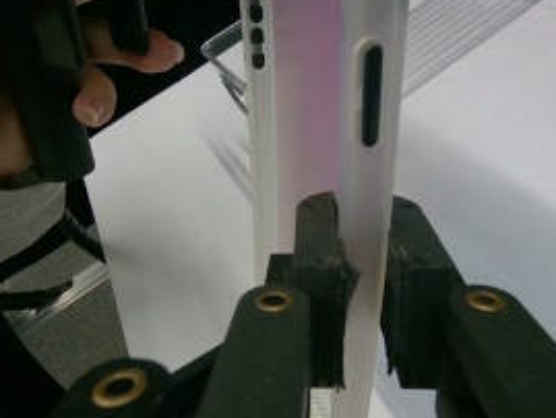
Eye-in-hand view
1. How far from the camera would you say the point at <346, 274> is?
Approximately 8.0 centimeters
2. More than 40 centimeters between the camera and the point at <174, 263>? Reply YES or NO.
NO
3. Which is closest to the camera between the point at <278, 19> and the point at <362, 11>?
The point at <362, 11>
